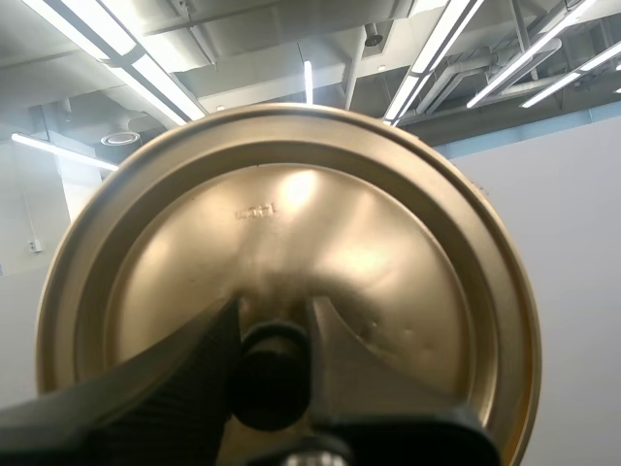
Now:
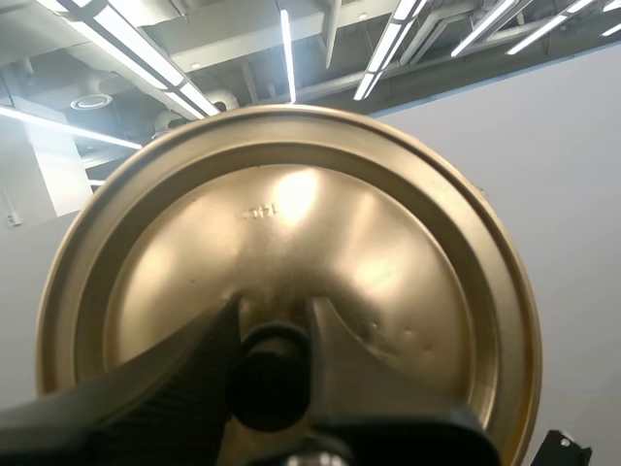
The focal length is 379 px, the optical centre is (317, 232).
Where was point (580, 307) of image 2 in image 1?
[602, 370]
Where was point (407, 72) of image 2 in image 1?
[423, 120]
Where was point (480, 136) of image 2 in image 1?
[497, 193]
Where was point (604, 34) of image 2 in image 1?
[617, 91]
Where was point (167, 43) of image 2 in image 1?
[196, 87]
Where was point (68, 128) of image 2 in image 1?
[96, 162]
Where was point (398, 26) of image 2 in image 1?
[416, 78]
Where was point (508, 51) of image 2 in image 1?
[523, 104]
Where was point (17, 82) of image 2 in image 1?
[55, 118]
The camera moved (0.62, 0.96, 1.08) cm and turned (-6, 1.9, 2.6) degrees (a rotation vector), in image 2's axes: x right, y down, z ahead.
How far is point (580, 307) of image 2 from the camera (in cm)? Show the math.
In image 1: (602, 370)
Lens distortion: small
Corrected for the turn = (602, 370) rotated by (6, -1.9, -2.6) degrees = (580, 312)
Parallax in y = 312 − 307 = 5 px, too small to triangulate
Depth ≈ 49.2 cm
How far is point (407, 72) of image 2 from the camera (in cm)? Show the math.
In image 1: (423, 120)
Lens distortion: small
Corrected for the turn = (423, 120) rotated by (6, -1.9, -2.6) degrees = (407, 72)
Parallax in x = 407 − 407 = 0 px, too small to triangulate
Depth ≈ 504.6 cm
